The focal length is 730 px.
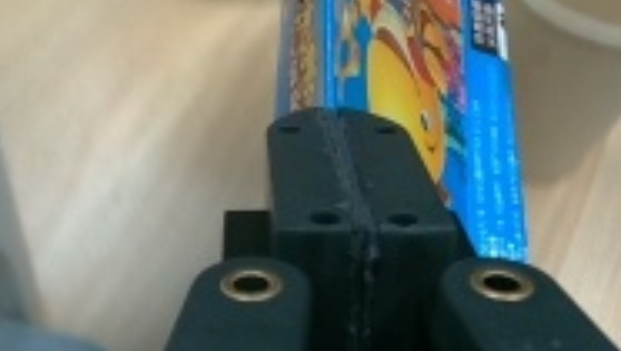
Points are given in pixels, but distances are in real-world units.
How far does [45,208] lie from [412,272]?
0.194 meters

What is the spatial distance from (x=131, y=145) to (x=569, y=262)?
16.8 centimetres

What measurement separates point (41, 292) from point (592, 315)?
7.35 inches

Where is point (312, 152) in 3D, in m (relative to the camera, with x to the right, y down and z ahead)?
(0.000, -0.004, 0.111)

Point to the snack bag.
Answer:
(402, 41)

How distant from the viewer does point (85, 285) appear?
0.235 metres

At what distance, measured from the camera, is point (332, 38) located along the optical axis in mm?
154

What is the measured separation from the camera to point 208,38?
0.315m

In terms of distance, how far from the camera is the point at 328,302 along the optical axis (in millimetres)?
87

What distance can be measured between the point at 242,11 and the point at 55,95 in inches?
3.70

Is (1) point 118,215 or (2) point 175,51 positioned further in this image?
(2) point 175,51

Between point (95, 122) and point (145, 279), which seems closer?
point (145, 279)

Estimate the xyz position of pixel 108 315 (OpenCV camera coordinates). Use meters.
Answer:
(-0.065, 0.045, 0.230)

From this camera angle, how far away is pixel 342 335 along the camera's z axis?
88mm

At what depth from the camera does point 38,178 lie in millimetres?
258

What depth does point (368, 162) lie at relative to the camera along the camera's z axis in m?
0.106

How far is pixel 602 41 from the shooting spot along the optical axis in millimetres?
222

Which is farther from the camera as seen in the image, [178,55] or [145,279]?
[178,55]
